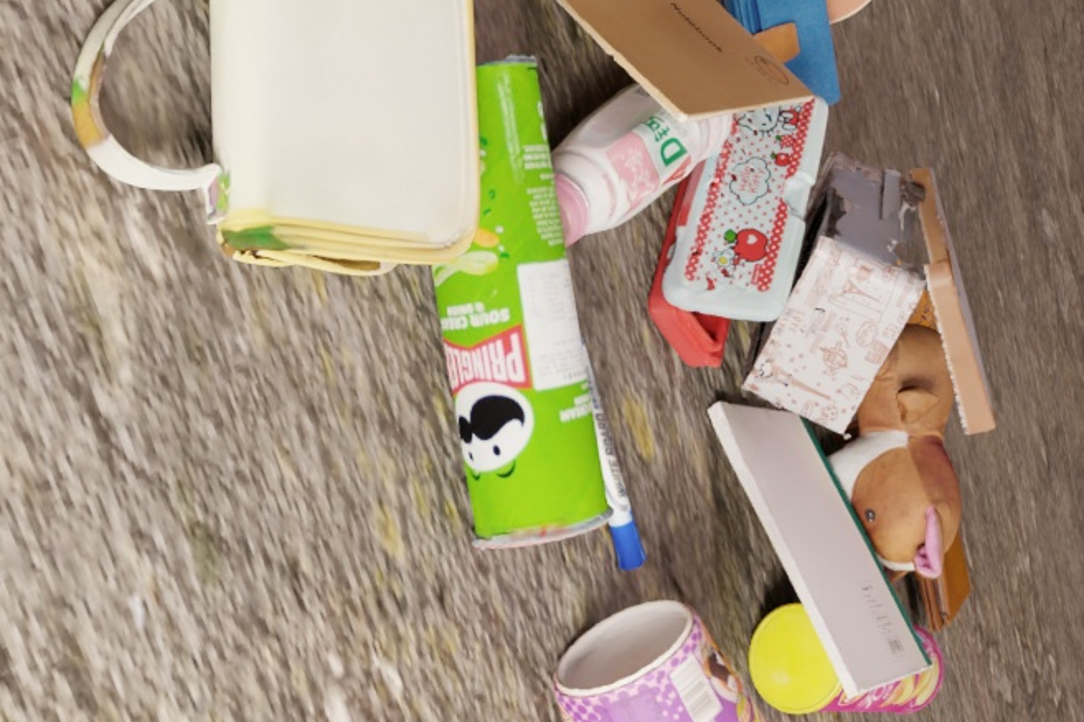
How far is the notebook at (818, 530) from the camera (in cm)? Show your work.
Edge pixels: (750, 405), (888, 685)
True span across the line of sight ≈ 21.5 cm
Span in the image = √((888 - 750)² + (685 - 405)²) = 312 px
Focal length ≈ 1510 px
Depth = focal length × true span / span in the image = 1510 × 21.5 / 312 = 104.1 cm
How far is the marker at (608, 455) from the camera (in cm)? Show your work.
Edge pixels: (585, 349), (639, 568)
True span across the line of sight ≈ 13.0 cm
Span in the image = √((639 - 585)² + (568 - 349)²) = 226 px
Depth = focal length × true span / span in the image = 1510 × 13.0 / 226 = 86.9 cm
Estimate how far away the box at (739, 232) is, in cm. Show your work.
Edge pixels: (768, 107), (699, 367)
True span across the line of sight ≈ 18.0 cm
Span in the image = √((768 - 699)² + (367 - 107)²) = 269 px
Depth = focal length × true span / span in the image = 1510 × 18.0 / 269 = 101.0 cm
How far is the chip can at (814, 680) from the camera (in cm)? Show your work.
Edge pixels: (748, 647), (941, 686)
True span across the line of sight ≈ 14.2 cm
Span in the image = √((941 - 748)² + (686 - 647)²) = 197 px
Depth = focal length × true span / span in the image = 1510 × 14.2 / 197 = 108.8 cm
